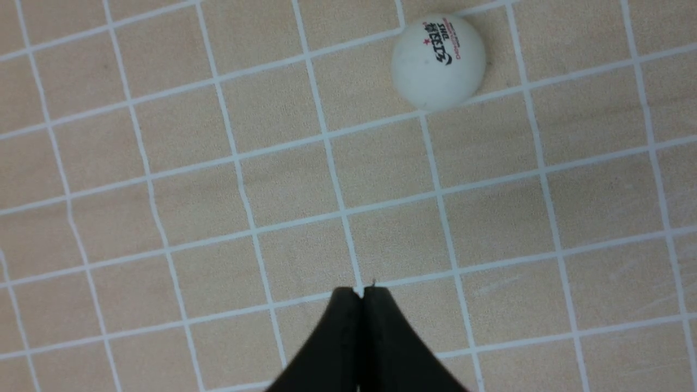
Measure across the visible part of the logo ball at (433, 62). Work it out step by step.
Real span ~ 3.8 cm
Endpoints: (391, 66), (485, 58)
Span in pixels = sqrt((485 - 391)**2 + (66 - 58)**2) = 94 px
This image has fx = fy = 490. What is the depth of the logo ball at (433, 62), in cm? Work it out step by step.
Distance from the camera = focal length * real span / span in pixels = 490 * 3.8 / 94 = 19.8 cm
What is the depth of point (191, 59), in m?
0.245
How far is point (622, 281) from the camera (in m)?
0.227
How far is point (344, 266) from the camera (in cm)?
24.4
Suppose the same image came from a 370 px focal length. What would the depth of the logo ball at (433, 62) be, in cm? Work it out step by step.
Distance from the camera = focal length * real span / span in pixels = 370 * 3.8 / 94 = 15.0 cm
